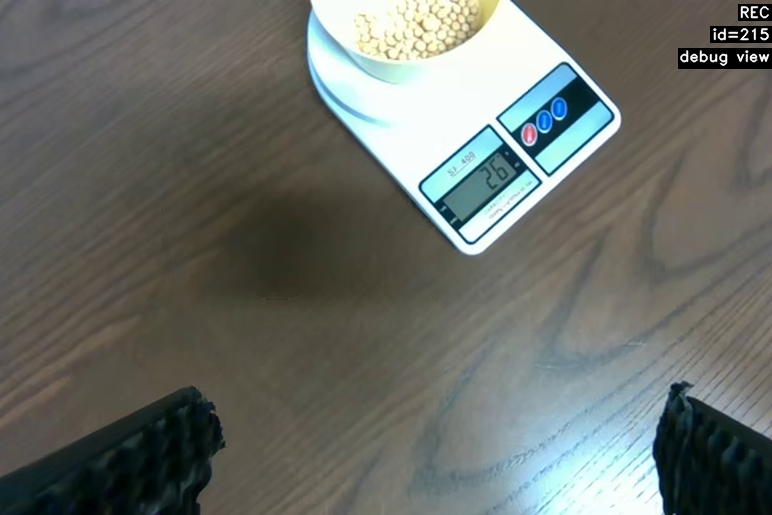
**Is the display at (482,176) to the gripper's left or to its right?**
Right

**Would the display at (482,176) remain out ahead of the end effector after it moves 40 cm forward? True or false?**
False

